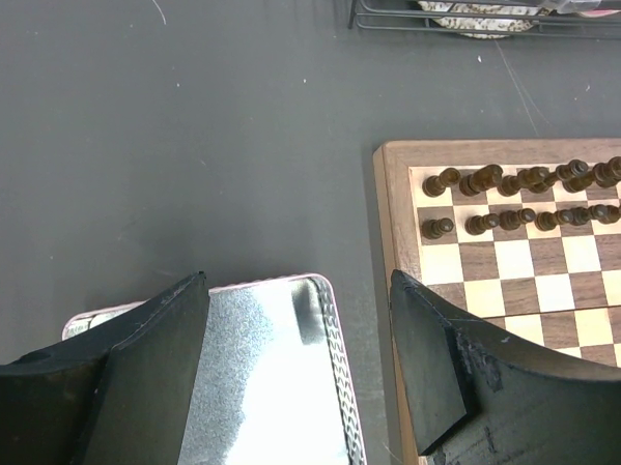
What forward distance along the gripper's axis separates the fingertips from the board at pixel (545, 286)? Looks like 3.6 inches.
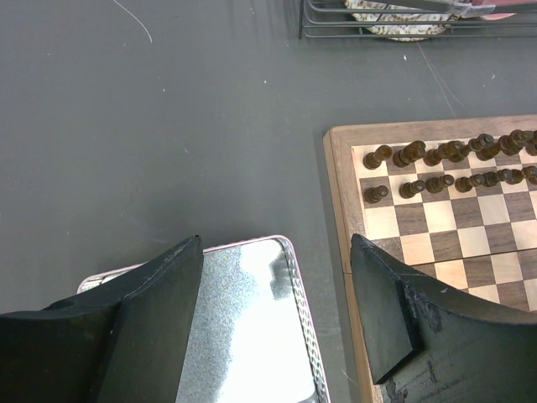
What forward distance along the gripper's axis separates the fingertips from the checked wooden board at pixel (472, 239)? Looks like 3.9 inches.
